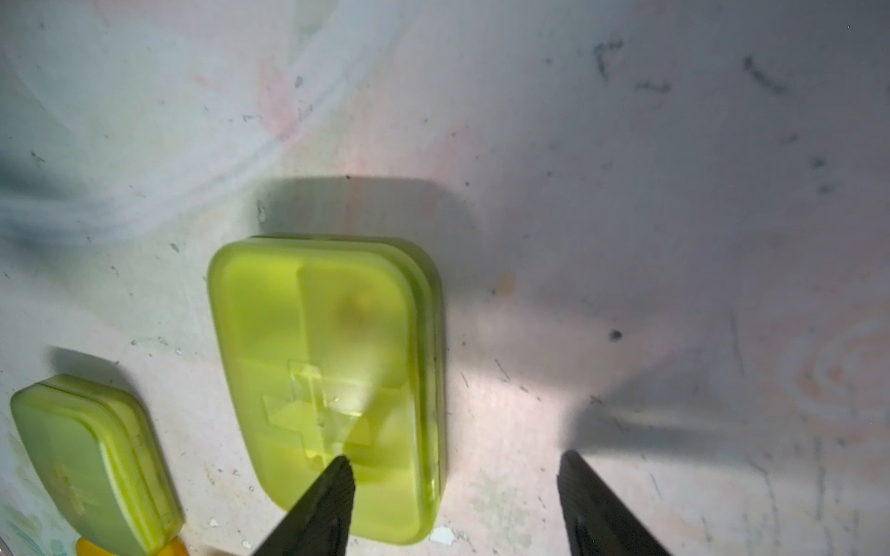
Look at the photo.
Is the closed lime pillbox at (327,385) left or right of the gripper, and by how much?
a: 4 cm left b: 4 cm right
a
In the end effector frame, what up/down move lines me up with the closed lime pillbox at (327,385)?
a: 2 cm up b: 2 cm down
a
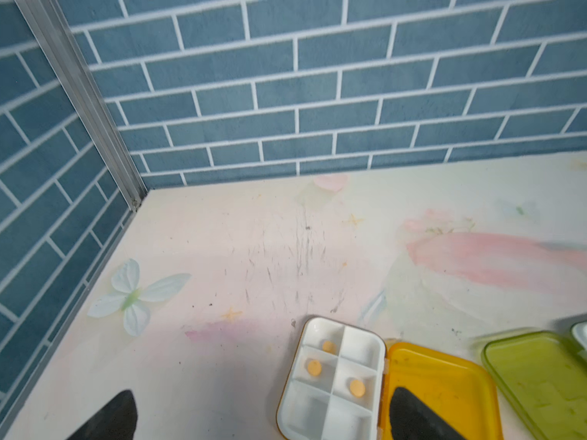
Is the orange-lidded pillbox left or right of the gripper, and by how much?
a: 6 cm left b: 6 cm right
b
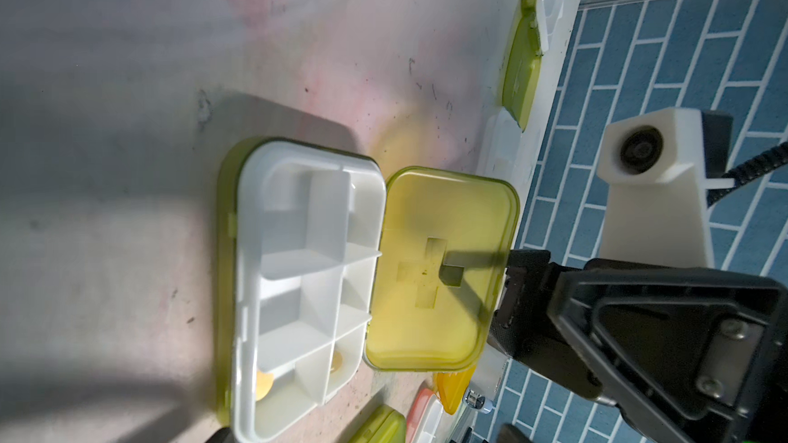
Is the raised green lid at (435,272) left or right of the gripper, and by how much?
a: 3 cm right b: 3 cm left
a
